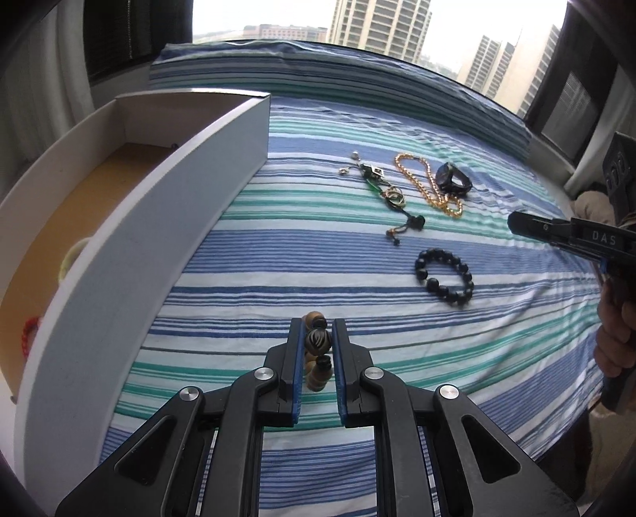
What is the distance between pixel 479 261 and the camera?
27.4cm

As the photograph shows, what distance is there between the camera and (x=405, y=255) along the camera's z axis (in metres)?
0.26

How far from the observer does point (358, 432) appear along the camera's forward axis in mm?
154

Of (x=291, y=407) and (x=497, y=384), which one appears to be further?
(x=497, y=384)

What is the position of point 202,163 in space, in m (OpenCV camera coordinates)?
(-0.096, -0.085, 0.180)

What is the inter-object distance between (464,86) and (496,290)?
74.3cm

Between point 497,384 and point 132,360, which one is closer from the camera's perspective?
point 132,360

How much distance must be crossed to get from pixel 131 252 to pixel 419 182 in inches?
14.57

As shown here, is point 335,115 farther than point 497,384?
Yes

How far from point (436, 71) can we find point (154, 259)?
899 millimetres

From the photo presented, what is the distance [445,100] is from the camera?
1.621 feet

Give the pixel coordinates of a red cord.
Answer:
[30, 334]

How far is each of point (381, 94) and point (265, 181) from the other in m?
0.44

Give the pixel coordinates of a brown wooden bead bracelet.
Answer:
[317, 341]

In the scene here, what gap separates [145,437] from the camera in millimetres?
43

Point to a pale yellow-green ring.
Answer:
(72, 259)

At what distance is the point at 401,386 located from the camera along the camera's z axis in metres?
0.07

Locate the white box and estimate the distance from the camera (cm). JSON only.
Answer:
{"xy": [191, 199], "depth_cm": 18.5}

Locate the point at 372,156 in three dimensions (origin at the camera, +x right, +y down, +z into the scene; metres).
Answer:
(0.093, -0.174, 0.366)

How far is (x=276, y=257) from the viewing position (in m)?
0.23

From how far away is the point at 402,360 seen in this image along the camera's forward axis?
0.19 m
